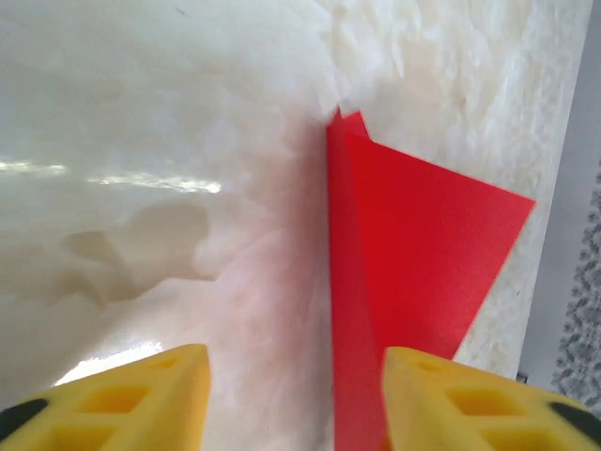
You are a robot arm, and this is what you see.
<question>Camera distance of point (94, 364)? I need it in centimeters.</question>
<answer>9.8cm</answer>
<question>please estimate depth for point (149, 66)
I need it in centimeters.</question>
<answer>9.4cm</answer>
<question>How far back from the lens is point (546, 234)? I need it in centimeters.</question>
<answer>57.5cm</answer>
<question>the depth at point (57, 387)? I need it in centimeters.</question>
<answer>6.9cm</answer>
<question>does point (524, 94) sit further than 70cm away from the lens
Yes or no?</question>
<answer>no</answer>
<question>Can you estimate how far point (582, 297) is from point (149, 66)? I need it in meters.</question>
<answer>0.689m</answer>
